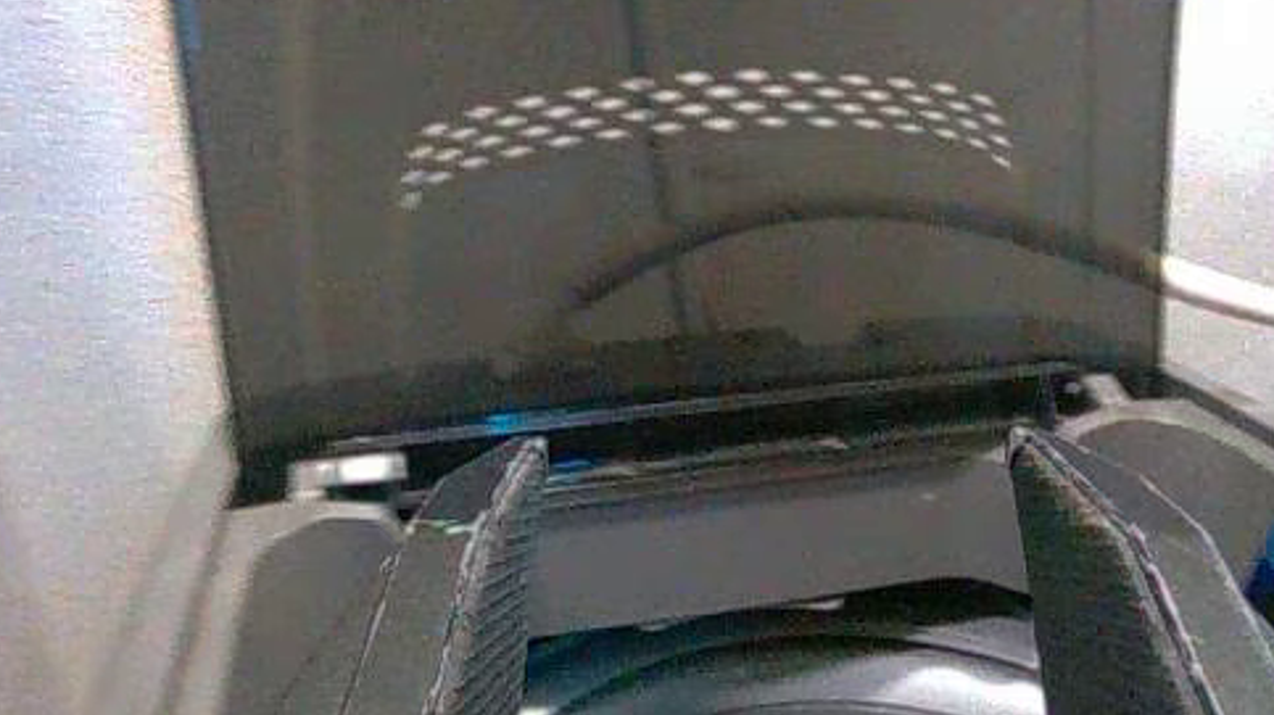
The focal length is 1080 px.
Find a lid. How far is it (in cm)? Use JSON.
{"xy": [647, 56], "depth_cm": 42.8}
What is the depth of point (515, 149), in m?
0.427
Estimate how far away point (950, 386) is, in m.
0.489
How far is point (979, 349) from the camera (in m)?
0.500
